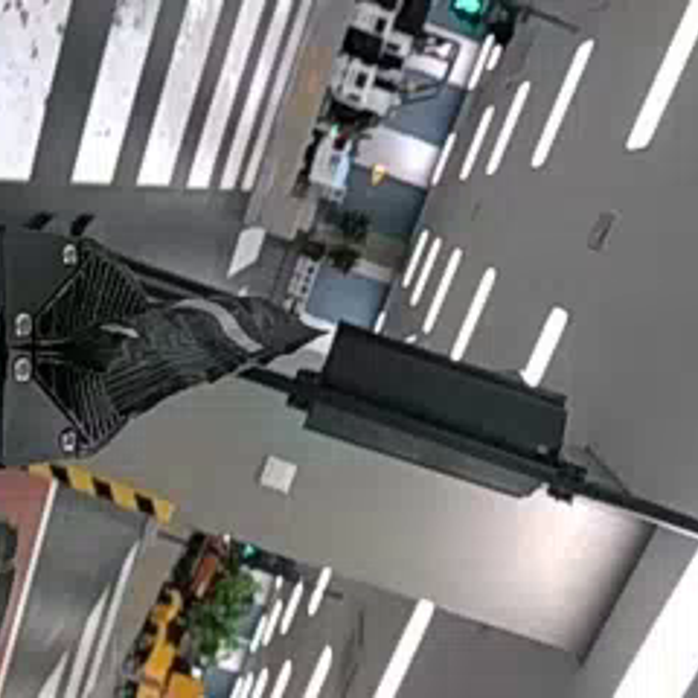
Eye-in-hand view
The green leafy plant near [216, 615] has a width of 0.71 m.
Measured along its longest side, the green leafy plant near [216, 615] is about 1.22 m.
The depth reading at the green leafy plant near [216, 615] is 9.40 m.
